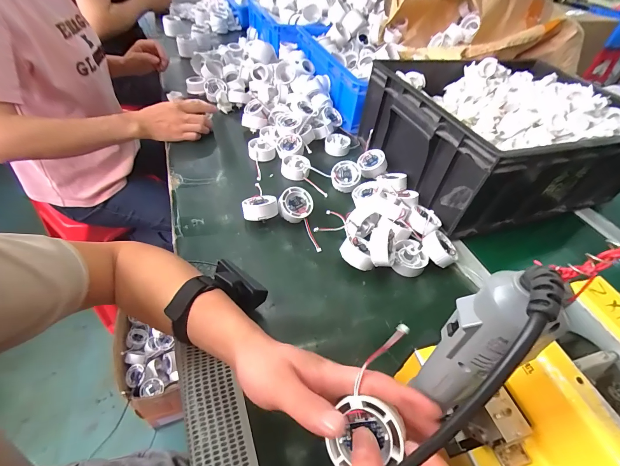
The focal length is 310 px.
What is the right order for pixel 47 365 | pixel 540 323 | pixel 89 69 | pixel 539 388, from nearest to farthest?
1. pixel 540 323
2. pixel 539 388
3. pixel 89 69
4. pixel 47 365

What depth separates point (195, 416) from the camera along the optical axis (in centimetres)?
30.2

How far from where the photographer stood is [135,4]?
1.193m

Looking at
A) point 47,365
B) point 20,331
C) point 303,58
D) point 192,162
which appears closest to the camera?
point 20,331

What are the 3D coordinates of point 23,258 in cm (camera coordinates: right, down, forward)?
(-25.2, 2.2, 27.1)

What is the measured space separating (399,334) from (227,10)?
1.489 metres

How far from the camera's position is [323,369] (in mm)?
236

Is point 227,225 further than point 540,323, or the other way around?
point 227,225

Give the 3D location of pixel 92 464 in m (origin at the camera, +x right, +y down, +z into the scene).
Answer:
(-0.292, 0.311, 0.415)

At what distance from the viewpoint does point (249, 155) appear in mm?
632

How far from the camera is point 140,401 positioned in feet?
2.431

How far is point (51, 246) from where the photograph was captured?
0.987ft

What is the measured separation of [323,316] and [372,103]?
0.472m

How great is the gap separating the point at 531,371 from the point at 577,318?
0.261 feet

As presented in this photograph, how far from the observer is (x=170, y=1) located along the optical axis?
1.332 meters

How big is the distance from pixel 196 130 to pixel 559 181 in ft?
2.223

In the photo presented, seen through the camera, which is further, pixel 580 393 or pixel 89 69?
pixel 89 69

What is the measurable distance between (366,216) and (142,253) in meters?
0.313

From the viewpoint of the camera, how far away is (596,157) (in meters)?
0.489

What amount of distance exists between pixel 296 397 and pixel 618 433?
211 millimetres

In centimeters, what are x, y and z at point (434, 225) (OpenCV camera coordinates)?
(19.8, -1.3, 48.9)

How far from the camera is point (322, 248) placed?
0.482m

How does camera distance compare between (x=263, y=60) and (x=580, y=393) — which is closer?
(x=580, y=393)
